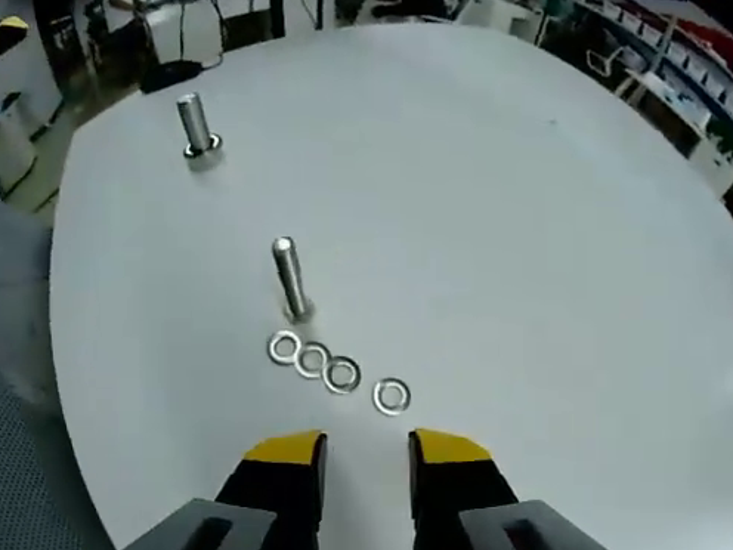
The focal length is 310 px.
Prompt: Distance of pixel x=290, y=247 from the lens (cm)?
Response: 11.8 cm

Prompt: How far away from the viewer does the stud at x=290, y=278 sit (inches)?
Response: 5.2 in

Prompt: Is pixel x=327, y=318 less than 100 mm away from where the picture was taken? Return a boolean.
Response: false

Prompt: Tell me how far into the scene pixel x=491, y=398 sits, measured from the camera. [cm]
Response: 14.9 cm

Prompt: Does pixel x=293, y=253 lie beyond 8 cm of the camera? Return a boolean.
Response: true

